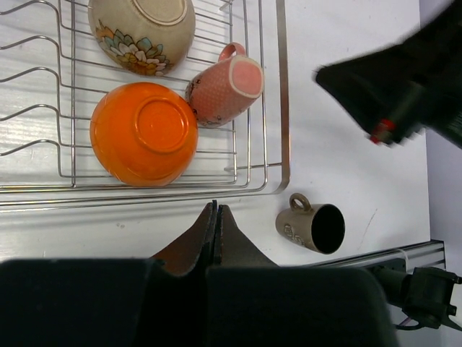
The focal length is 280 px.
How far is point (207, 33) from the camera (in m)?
0.397
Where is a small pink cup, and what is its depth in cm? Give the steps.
Location: (224, 90)
Edges: (206, 70), (246, 109)
Size in the image = sqrt((246 - 206)^2 + (109 - 70)^2) = 56 px
Actual size ≈ 6.0 cm
Distance from the camera = focal length * actual size / size in the image = 280 * 6.0 / 56 = 30.0 cm
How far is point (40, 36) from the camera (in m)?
0.293
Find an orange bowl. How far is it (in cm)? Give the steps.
Location: (143, 126)
Edges: (90, 134), (197, 134)
Size in the image = 197 - 90 = 107 px
Actual size ≈ 10.9 cm
Distance from the camera = focal length * actual size / size in the image = 280 * 10.9 / 107 = 28.5 cm
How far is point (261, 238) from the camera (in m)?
0.426
